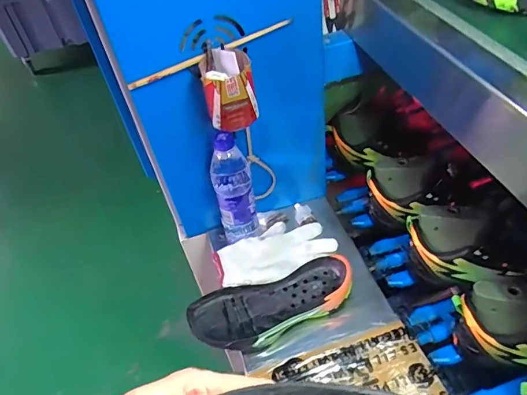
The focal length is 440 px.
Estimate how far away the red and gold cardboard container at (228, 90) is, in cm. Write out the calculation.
Endpoints: (220, 47), (234, 132)
Actual size ~ 11.4 cm
Size in the image = sqrt((234 - 220)**2 + (132 - 47)**2) = 86 px
Depth = focal length * actual size / size in the image = 440 * 11.4 / 86 = 58.3 cm
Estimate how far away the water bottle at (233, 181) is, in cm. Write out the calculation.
Endpoints: (220, 131), (247, 237)
Actual size ~ 17.8 cm
Size in the image = sqrt((247 - 220)**2 + (237 - 131)**2) = 109 px
Depth = focal length * actual size / size in the image = 440 * 17.8 / 109 = 71.9 cm
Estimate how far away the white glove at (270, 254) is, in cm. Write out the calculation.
Endpoints: (221, 269), (337, 241)
Actual size ~ 19.9 cm
Size in the image = sqrt((337 - 221)**2 + (269 - 241)**2) = 119 px
Depth = focal length * actual size / size in the image = 440 * 19.9 / 119 = 73.6 cm
